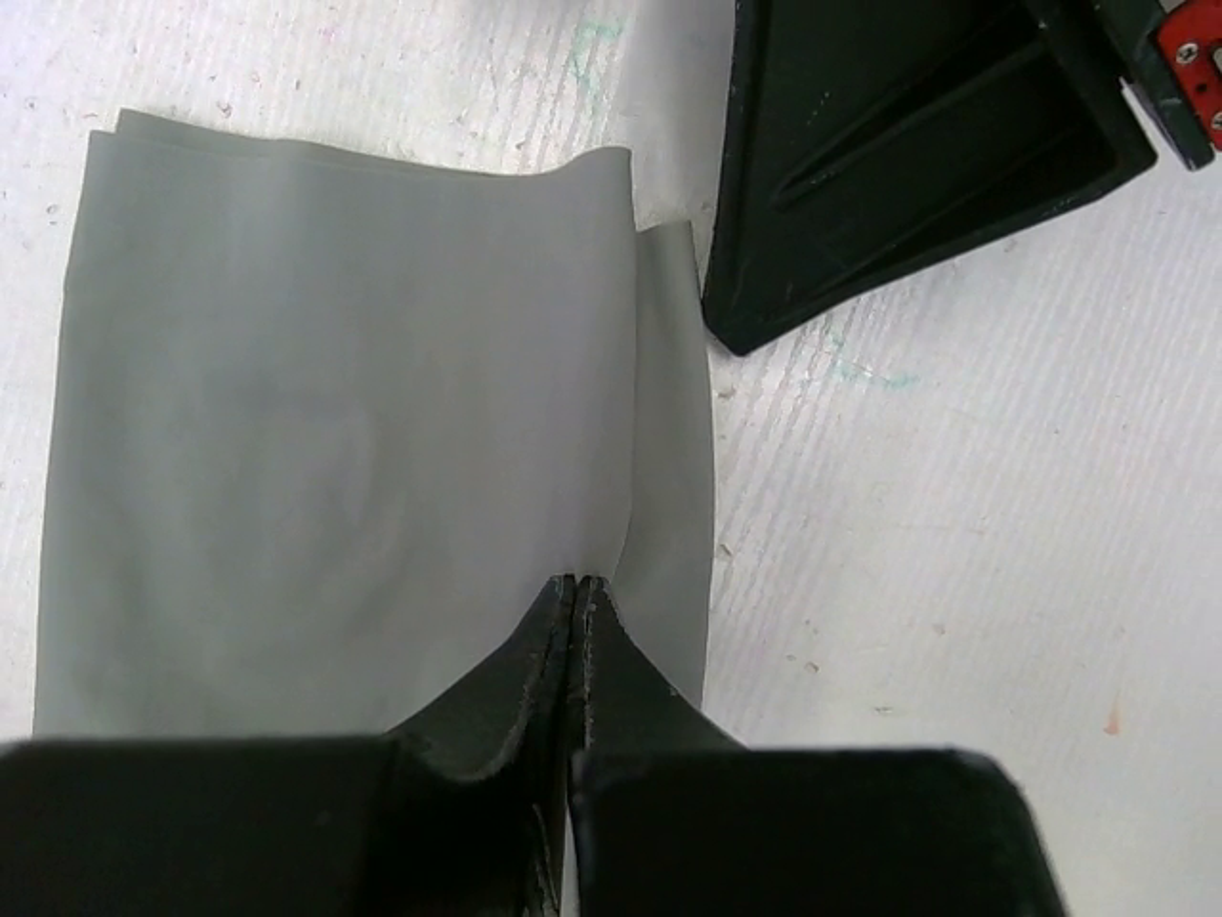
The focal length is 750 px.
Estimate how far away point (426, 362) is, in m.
0.16
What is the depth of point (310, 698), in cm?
17.2
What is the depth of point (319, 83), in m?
0.16
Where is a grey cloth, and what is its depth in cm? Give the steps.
Pixel: (371, 396)
Edges: (55, 422), (711, 454)
Span in the image = sqrt((711 - 55)**2 + (454 - 422)**2) = 657 px
Real span ~ 14.7 cm
Distance from the camera = focal length * real span / span in the image = 750 * 14.7 / 657 = 16.8 cm
